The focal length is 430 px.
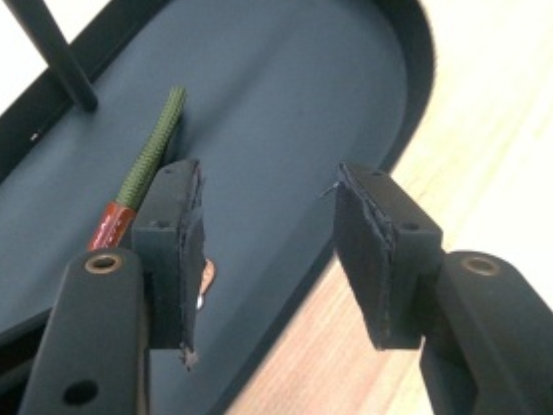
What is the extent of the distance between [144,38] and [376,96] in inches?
5.11

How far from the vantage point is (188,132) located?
8.72 inches

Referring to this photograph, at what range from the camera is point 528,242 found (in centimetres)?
23.5

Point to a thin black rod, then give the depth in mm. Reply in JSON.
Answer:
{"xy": [42, 32], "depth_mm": 151}

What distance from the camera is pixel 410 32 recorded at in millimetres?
243

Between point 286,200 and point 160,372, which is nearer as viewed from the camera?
point 160,372

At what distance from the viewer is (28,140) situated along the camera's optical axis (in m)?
0.206

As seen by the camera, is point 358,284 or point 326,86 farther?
point 326,86

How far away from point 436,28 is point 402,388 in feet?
0.642

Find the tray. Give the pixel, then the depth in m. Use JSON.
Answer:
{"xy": [298, 92], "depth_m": 0.235}

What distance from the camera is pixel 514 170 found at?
242 mm

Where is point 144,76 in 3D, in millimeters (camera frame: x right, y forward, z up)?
(-70, 224, 69)

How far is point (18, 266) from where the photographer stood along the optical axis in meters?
0.196

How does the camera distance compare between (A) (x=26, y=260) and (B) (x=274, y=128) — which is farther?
(B) (x=274, y=128)

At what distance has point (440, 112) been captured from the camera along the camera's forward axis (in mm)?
244

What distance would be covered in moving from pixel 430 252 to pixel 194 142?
0.535 ft

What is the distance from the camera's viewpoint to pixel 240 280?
0.691 feet

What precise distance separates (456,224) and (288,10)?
148 millimetres

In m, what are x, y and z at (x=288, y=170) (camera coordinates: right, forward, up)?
(0.006, 0.225, 0.019)
